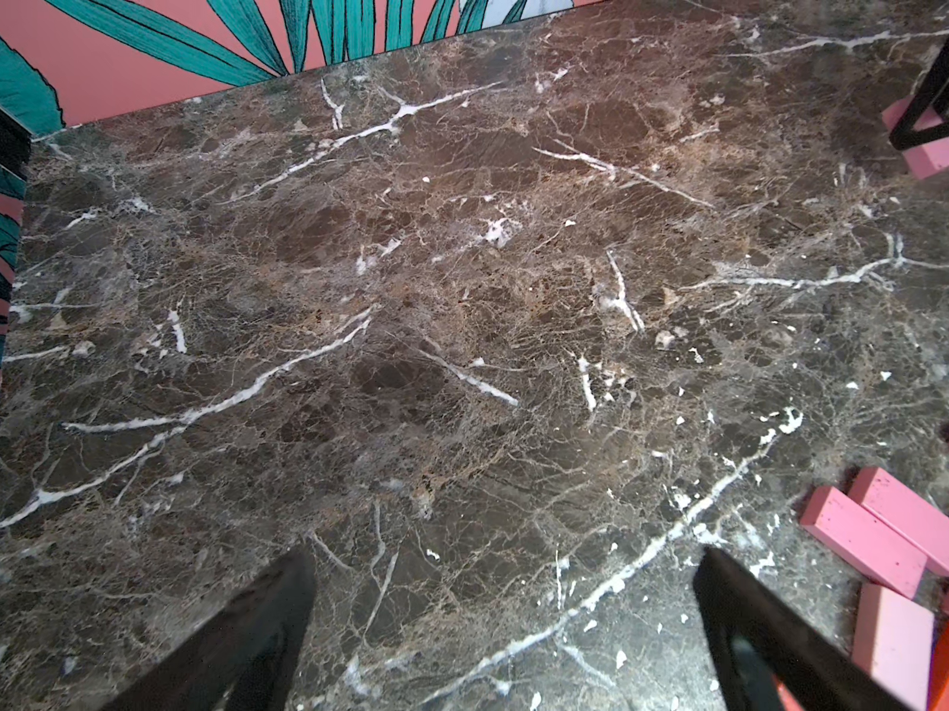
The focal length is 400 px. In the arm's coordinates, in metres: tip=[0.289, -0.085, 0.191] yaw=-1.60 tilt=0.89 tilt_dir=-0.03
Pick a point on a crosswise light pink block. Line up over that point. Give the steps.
Crosswise light pink block: pixel (893, 623)
Going straight down, the gripper lands at: (502, 547)
Gap right in the picture ≈ 0.225 m
Gap up in the picture ≈ -0.037 m
Picture right, in the arm's axes = (cos(yaw), sin(yaw)) = (cos(-1.60), sin(-1.60)) = (-0.029, -1.000)
Picture up, in the arm's axes = (-sin(yaw), cos(yaw)) = (1.000, -0.029)
Move = gap right · picture right + gap up · picture up = 0.225 · (-0.029, -1.000) + (-0.037) · (1.000, -0.029) = (-0.044, -0.224) m
New position = tip + move = (0.289, -0.085) + (-0.044, -0.224) = (0.245, -0.309) m
Length of the move = √((-0.044)² + (-0.224)²) = 0.228 m
Already lined up (within 0.02 m)? 0.228 ≥ 0.02, so no
